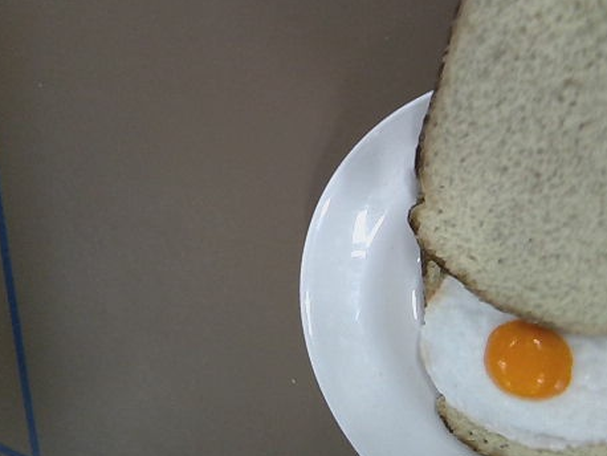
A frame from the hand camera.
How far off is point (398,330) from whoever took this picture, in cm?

Close to 30.3 cm.

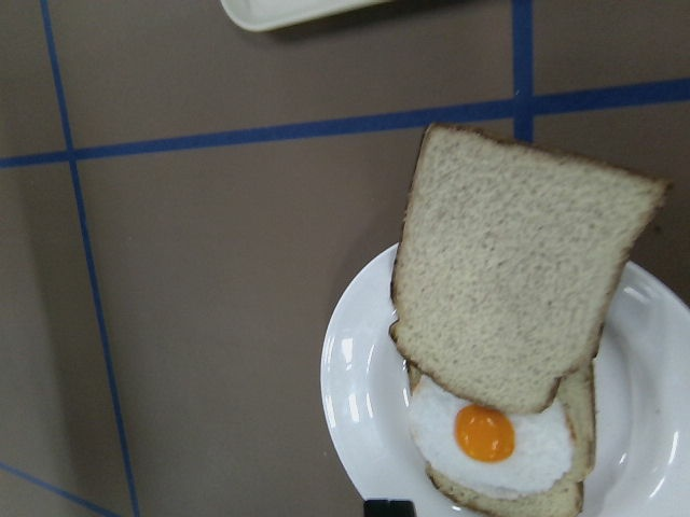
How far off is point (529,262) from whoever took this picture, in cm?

Close to 23.4 cm.

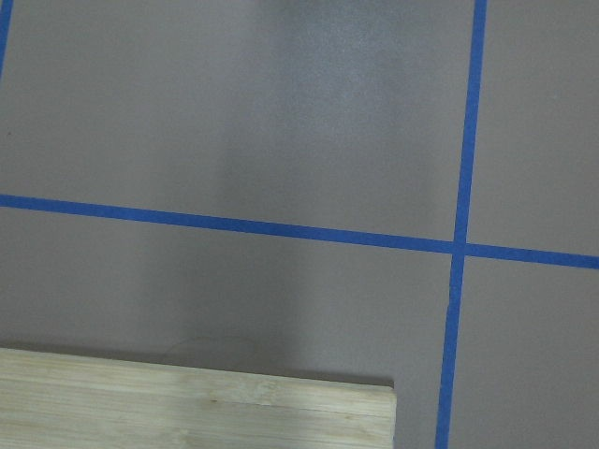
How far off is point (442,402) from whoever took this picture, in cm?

Close to 33.9 cm.

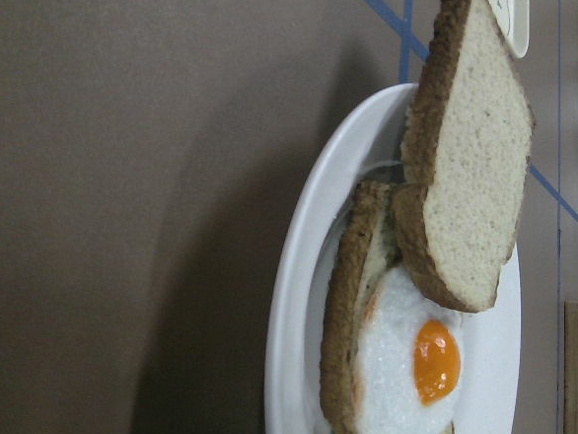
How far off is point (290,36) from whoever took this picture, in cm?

Close to 18.6 cm.

